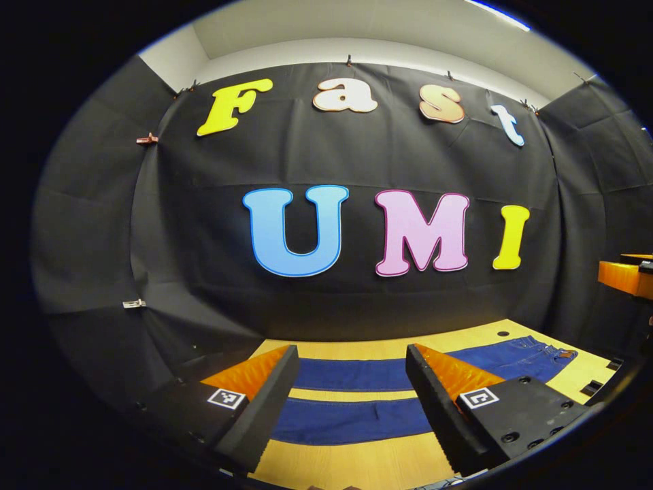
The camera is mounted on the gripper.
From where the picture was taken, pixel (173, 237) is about 0.667 m away.
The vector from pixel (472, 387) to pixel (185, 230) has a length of 0.843 m.
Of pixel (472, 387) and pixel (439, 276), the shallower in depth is pixel (472, 387).
